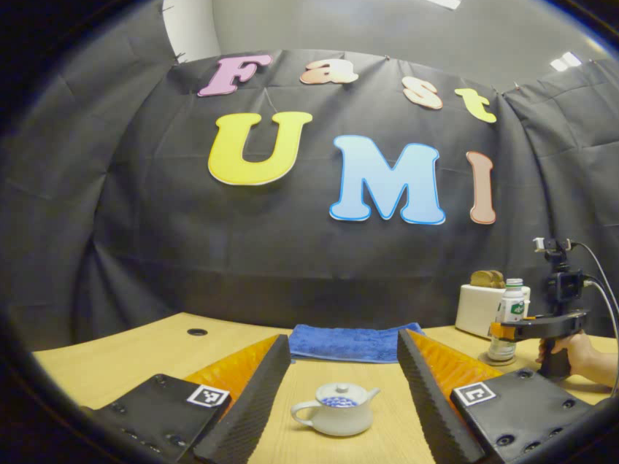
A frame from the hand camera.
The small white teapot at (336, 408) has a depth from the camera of 7.4 inches.
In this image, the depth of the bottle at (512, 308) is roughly 12.0 inches.
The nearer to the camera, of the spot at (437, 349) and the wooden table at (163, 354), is the spot at (437, 349).
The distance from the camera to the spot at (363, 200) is 27.0 inches.
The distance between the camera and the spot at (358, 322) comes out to 24.8 inches.
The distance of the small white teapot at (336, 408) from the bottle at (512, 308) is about 15.5 inches.
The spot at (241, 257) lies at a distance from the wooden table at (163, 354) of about 15.6 inches.
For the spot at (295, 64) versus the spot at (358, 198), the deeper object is the spot at (295, 64).
